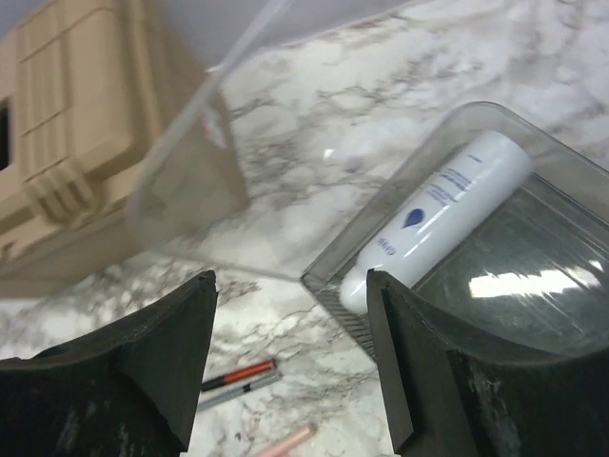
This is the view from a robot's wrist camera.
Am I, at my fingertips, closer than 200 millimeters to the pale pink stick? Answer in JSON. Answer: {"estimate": false}
